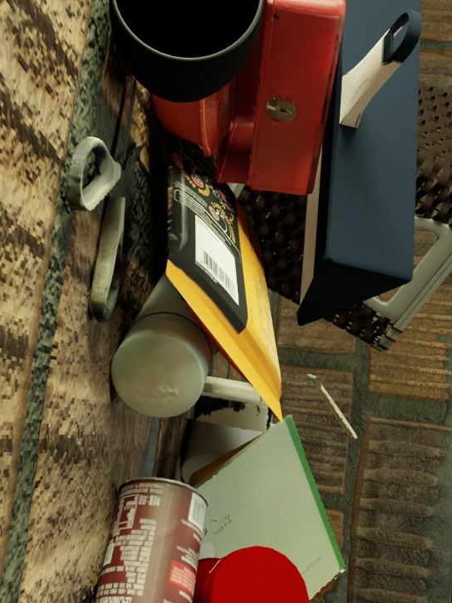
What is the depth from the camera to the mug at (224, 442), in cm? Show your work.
Edge pixels: (184, 481), (255, 430)
Physical size across the line of sight ≈ 10.6 cm
Size in pixels = √((255 − 184)² + (481 − 430)²) = 87 px
Focal length ≈ 770 px
Distance from the camera = focal length × physical size ÷ size in pixels = 770 × 10.6 ÷ 87 = 93.8 cm
